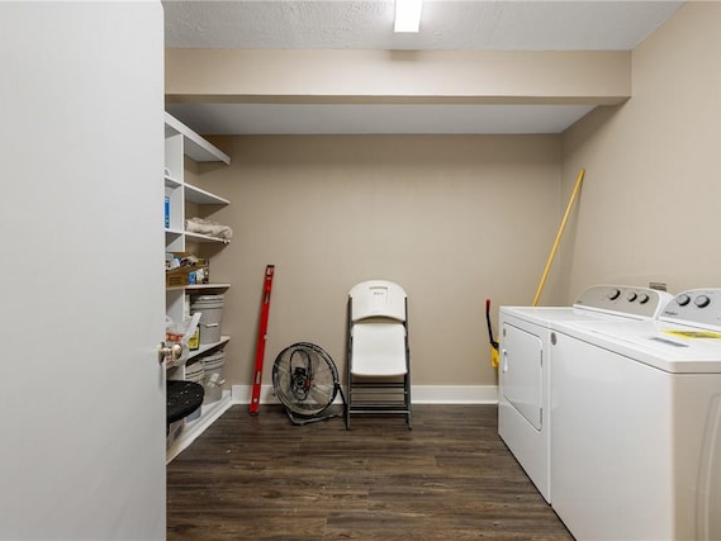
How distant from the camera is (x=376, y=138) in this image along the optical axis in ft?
9.61

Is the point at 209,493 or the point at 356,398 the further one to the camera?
the point at 356,398

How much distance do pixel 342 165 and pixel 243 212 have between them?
0.91m

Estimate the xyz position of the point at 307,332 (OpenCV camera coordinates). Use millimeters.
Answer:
(-439, 517, 2967)

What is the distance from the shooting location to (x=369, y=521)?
1575 millimetres

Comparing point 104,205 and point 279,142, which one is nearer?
point 104,205

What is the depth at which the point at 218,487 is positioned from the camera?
72.4 inches

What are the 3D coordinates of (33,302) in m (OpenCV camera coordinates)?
(-0.53, 0.05, 0.60)

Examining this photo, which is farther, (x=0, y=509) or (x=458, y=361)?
(x=458, y=361)

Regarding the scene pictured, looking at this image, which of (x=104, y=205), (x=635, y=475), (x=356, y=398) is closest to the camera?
(x=104, y=205)

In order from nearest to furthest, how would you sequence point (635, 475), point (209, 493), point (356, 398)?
point (635, 475) → point (209, 493) → point (356, 398)

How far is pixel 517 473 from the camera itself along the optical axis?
1.90m

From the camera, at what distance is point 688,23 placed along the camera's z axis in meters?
1.60

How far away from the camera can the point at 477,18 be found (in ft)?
5.72

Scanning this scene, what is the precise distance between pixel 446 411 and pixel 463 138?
86.9 inches

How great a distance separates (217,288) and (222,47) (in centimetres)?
173

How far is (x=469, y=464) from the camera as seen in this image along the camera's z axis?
199 cm

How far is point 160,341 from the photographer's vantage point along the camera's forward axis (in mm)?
1019

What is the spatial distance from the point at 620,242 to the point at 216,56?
262 cm

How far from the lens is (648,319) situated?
1.55m

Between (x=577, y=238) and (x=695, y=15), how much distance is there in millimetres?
1391

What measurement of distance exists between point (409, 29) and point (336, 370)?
2222mm

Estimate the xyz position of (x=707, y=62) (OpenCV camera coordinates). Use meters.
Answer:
(1.53, -0.92, 1.50)
